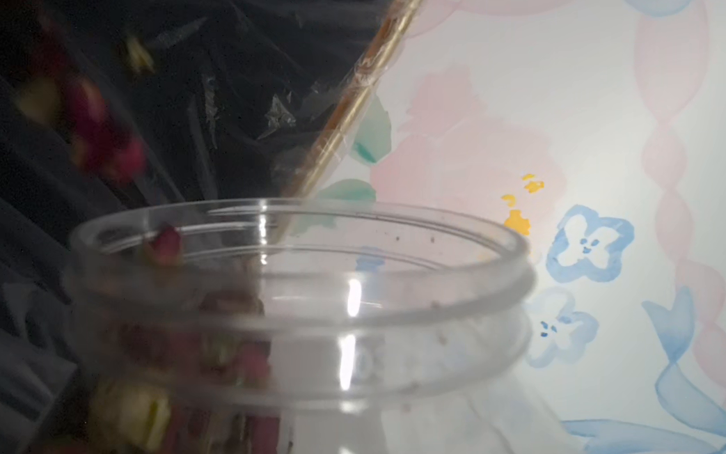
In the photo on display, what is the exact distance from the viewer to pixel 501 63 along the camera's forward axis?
1.126 feet

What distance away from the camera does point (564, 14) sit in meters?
0.329

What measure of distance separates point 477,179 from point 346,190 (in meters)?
0.103

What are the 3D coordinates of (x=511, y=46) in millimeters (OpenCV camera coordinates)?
(100, -118, 339)

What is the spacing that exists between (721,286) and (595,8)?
21.0cm

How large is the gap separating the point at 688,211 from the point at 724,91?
7.7cm

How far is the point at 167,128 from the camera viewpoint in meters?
0.188

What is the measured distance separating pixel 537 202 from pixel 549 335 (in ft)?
0.355

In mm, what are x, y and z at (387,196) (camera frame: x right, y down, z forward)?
(17, -23, 387)

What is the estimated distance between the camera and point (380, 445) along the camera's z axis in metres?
0.080

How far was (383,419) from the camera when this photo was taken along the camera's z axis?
8.9cm

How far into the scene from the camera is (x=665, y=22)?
1.066ft

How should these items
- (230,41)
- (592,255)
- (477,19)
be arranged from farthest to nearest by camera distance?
(592,255), (477,19), (230,41)

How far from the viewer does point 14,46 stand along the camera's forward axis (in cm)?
17.1

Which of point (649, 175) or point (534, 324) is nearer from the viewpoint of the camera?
point (649, 175)

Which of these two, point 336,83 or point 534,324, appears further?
point 534,324

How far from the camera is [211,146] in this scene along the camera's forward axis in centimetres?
19.0

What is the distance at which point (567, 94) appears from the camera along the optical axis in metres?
0.345

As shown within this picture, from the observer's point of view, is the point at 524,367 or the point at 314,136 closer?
the point at 314,136

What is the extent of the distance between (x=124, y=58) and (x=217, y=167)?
0.057 m

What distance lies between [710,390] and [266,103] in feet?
1.344

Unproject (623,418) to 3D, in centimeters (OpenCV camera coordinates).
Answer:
(21.2, 14.7, 42.3)

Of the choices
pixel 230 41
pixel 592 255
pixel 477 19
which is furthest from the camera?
pixel 592 255
